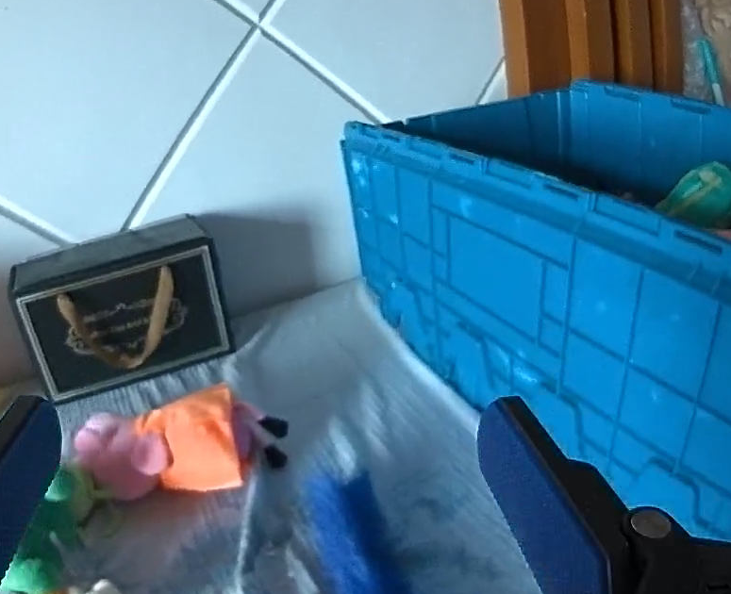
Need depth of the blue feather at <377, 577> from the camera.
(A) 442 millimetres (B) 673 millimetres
(A)
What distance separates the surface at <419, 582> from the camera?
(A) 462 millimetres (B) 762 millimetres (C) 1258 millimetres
(A)
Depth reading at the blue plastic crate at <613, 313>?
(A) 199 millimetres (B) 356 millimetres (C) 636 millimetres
(B)
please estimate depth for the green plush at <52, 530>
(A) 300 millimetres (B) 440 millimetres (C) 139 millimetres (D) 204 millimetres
(B)
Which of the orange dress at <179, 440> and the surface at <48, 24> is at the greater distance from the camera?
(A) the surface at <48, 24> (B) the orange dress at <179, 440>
(A)
